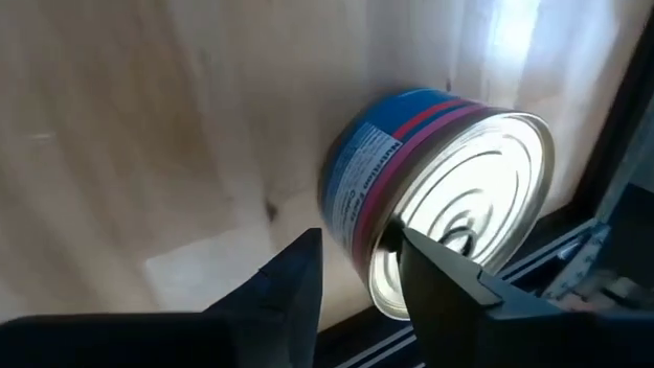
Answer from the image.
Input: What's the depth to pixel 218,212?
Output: That's 12.1 cm.
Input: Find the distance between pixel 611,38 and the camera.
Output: Maybe 17.6 cm.
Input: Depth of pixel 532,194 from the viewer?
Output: Pixel 532,194 sits about 12.8 cm away.
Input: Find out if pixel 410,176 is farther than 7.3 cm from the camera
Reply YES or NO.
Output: YES.
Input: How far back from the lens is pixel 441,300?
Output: Estimated at 7.3 cm.
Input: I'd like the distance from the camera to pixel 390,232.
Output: Close to 10.2 cm.
